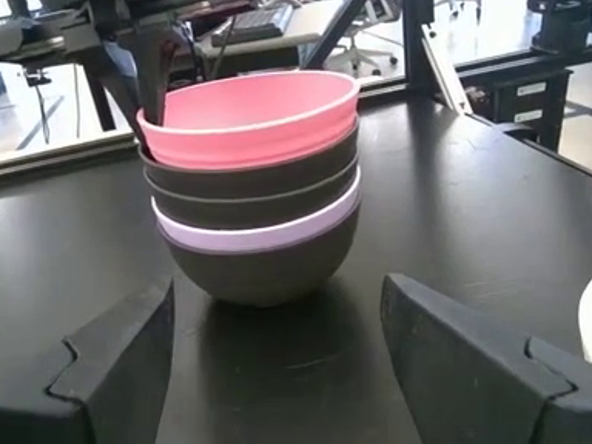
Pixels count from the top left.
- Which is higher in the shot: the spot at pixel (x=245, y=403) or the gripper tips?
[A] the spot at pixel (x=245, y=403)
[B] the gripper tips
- B
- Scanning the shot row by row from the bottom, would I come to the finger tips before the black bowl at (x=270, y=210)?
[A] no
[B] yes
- B
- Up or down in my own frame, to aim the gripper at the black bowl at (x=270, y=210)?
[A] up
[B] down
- B
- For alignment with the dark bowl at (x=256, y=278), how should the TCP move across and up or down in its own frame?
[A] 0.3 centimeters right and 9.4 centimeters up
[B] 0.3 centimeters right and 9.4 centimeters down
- B
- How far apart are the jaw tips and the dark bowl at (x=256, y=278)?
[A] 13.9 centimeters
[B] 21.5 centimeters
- B
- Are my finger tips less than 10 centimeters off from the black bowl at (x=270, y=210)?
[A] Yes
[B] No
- B
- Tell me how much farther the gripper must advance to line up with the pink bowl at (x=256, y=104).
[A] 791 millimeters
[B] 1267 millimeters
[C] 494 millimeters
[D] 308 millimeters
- D
